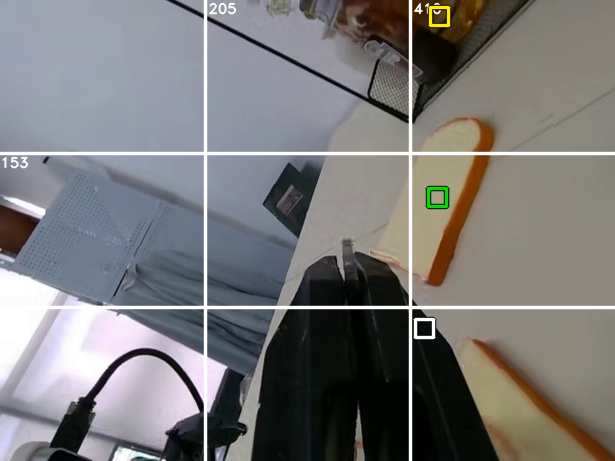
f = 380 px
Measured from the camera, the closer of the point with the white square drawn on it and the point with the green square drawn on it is the point with the white square drawn on it.
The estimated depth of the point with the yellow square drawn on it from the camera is 38.3cm.
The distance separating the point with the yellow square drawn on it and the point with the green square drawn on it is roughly 21.2cm.
